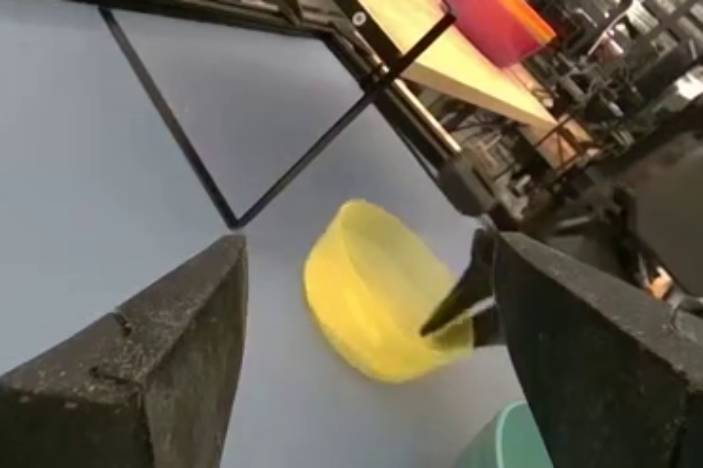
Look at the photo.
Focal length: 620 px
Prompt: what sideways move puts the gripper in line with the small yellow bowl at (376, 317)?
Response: 0.026 m right.

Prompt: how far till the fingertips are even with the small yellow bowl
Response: 0.224 m.

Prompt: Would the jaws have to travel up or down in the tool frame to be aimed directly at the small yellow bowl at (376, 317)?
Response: Down.

